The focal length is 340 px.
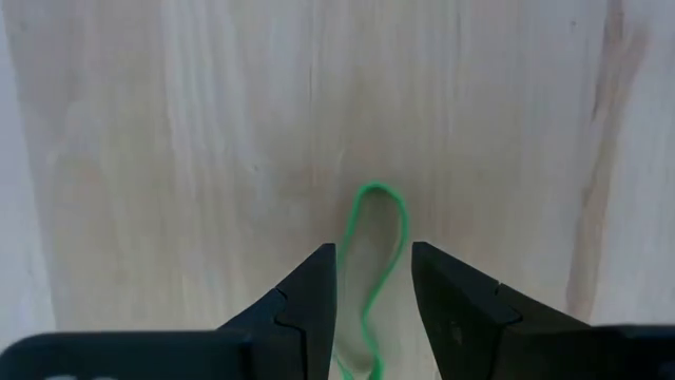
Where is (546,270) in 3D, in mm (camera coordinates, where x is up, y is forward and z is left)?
(-26, 116, -71)

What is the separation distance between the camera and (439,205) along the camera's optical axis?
0.366 ft

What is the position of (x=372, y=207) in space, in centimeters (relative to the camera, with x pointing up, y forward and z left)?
(-0.5, 11.1, -1.1)

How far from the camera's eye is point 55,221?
110 millimetres

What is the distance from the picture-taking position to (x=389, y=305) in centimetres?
11.7

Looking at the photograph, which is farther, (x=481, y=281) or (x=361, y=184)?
(x=361, y=184)

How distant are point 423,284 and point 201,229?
72 mm

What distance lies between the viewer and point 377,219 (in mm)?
112

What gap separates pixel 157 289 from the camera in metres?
0.115

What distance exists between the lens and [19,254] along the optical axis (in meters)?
0.112

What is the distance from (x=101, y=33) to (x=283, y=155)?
0.064m

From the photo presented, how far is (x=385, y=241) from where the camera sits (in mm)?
113

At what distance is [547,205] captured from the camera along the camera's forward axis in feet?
0.368

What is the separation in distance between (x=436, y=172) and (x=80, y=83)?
0.113 m

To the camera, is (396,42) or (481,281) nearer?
(481,281)

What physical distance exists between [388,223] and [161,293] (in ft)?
0.264

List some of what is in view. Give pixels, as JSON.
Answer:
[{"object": "thin green rubber band", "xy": [371, 277]}]
